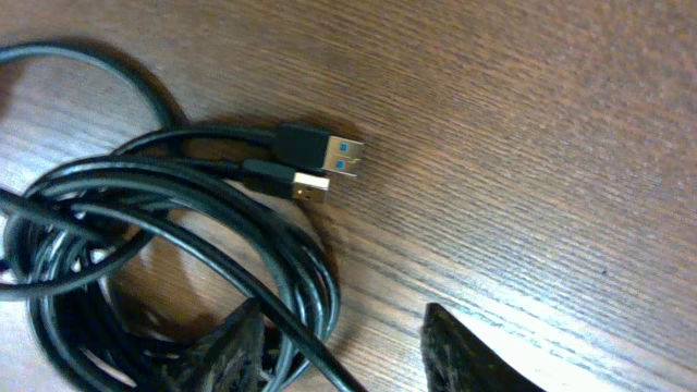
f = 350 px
- claw tip to the gold-tipped plug located at x=310, y=186 distance: 0.053 metres
- fingertip-to-blue-tipped USB plug located at x=326, y=152 displacement: Left by 0.007 metres, up by 0.032 metres, forward by 0.049 metres
- the coil located at x=163, y=235 forward separation from fingertips along the gripper's pointing direction: 0.026 metres
- alignment offset from the tool axis to the coil located at x=163, y=235: Left by 0.059 metres, up by 0.011 metres
